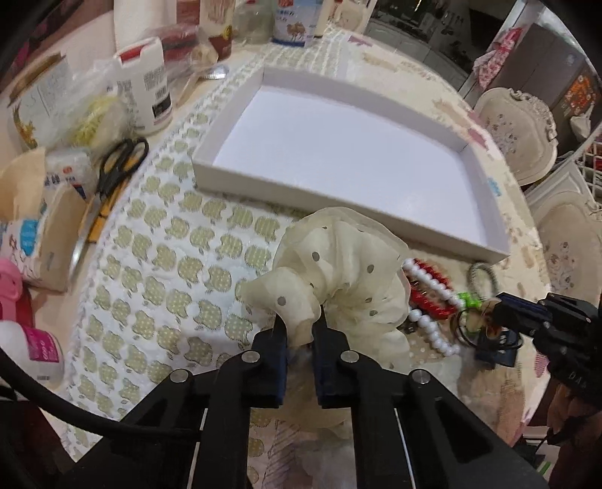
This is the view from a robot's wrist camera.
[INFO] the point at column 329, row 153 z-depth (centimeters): 22.0
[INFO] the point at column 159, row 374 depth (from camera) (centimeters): 11.8
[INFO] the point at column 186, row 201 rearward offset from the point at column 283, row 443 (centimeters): 5.4
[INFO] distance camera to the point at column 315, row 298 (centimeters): 10.1
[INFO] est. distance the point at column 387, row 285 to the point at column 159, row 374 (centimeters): 15.3
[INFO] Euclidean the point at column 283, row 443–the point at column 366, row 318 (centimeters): 10.5
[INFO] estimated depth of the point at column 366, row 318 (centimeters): 11.3
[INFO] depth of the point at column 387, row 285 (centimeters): 11.3
